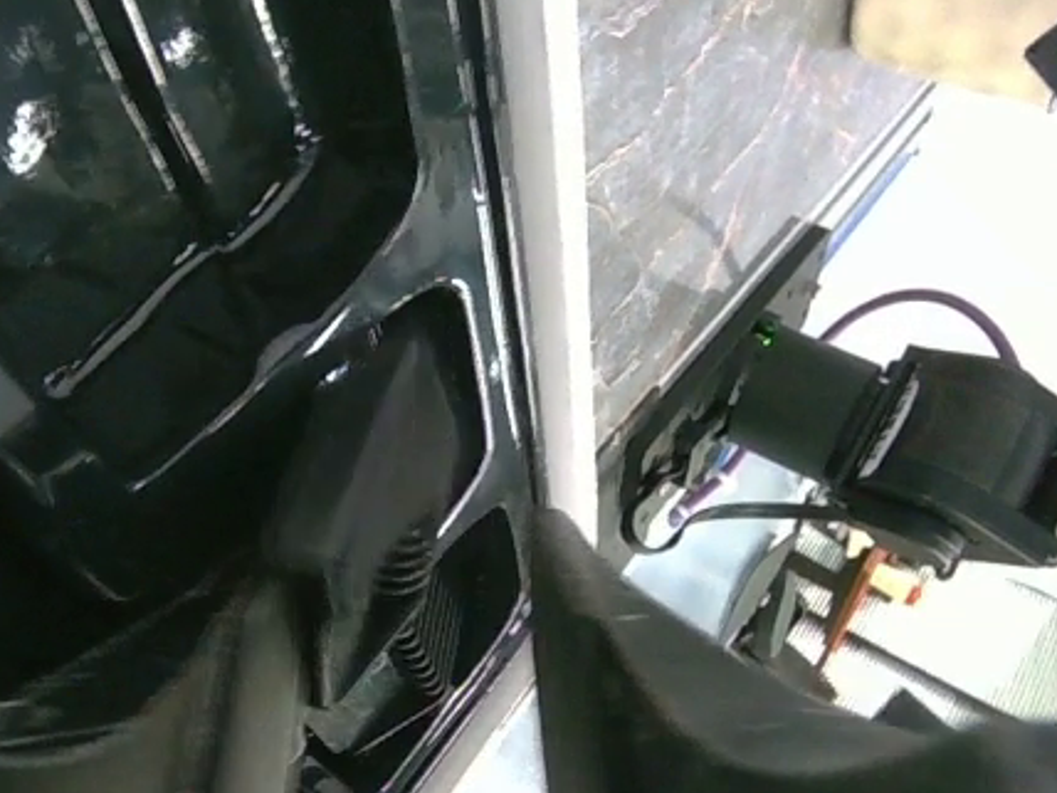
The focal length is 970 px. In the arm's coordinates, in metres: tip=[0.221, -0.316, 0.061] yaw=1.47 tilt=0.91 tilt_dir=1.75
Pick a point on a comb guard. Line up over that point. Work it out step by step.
Comb guard: pixel (376, 455)
Going straight down, the gripper lands at: (341, 483)
Gap right in the picture ≈ -0.017 m (measured parallel to the ground, though from here the point appears right of the landing spot)
Gap up in the picture ≈ 0.030 m
Picture right, in the arm's axes = (cos(yaw), sin(yaw)) = (cos(1.47), sin(1.47)) = (0.101, 0.995)
Picture up, in the arm's axes = (-sin(yaw), cos(yaw)) = (-0.995, 0.101)
Move = gap right × picture right + gap up × picture up = -0.017 × (0.101, 0.995) + 0.030 × (-0.995, 0.101) = (-0.032, -0.014) m
New position = tip + move = (0.221, -0.316) + (-0.032, -0.014) = (0.189, -0.330) m
Distance to move = √((-0.032)² + (-0.014)²) = 0.035 m
Lined up already (within 0.02 m)? 0.035 ≥ 0.02, so no
